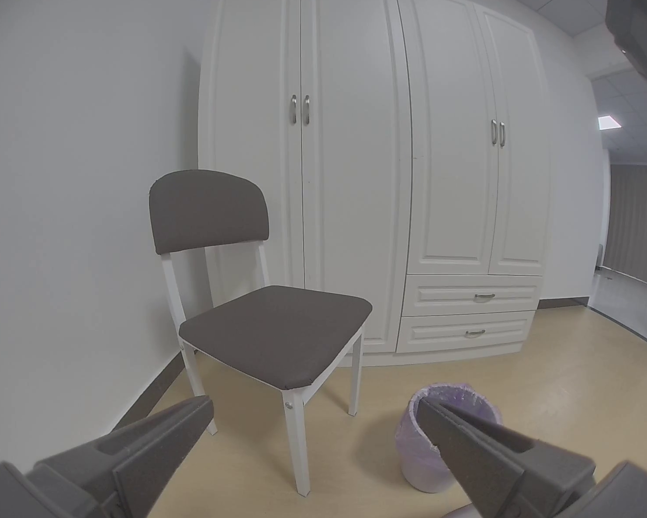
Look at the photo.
<question>Give me the direct distance from the point at column 302, row 272 to the point at column 312, row 311.
[a] 53.7 centimetres
[b] 33.5 centimetres</question>
<answer>[b]</answer>
<question>State how much farther from the camera the point at column 312, row 311 is than the point at column 299, row 407.
[a] 14.8 centimetres
[b] 10.5 centimetres
[c] 20.7 centimetres
[d] 7.5 centimetres</question>
<answer>[c]</answer>
<question>What's the distance between the point at column 428, row 193 and the point at column 456, row 161?
[a] 18.3 centimetres
[b] 32.4 centimetres</question>
<answer>[a]</answer>
<question>Need depth of the point at column 146, row 137 from the camera.
[a] 274.8 centimetres
[b] 139.7 centimetres
[c] 71.0 centimetres</question>
<answer>[c]</answer>
<question>dist the point at column 146, row 137 to the point at column 364, row 402?
[a] 135.7 centimetres
[b] 69.5 centimetres
[c] 265.0 centimetres
[d] 35.6 centimetres</question>
<answer>[a]</answer>
<question>Depth of the point at column 364, row 402 from the viewer?
[a] 131.8 centimetres
[b] 74.4 centimetres</question>
<answer>[b]</answer>
